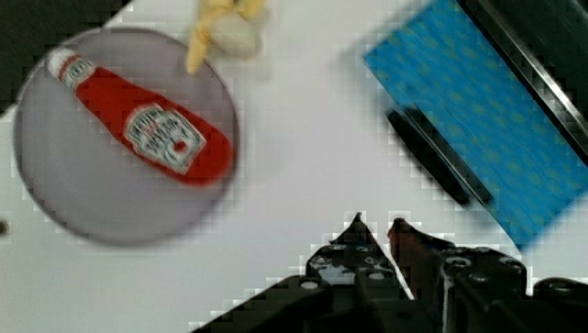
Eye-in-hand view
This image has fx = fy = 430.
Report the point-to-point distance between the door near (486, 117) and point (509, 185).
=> Best guess: 8.0 centimetres.
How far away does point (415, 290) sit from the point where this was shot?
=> The camera is 15.0 centimetres from point (415, 290).
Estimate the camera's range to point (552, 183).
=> Depth: 48.0 centimetres.
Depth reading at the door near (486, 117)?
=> I'd estimate 47.5 centimetres.
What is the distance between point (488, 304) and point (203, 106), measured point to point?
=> Looks like 40.0 centimetres.
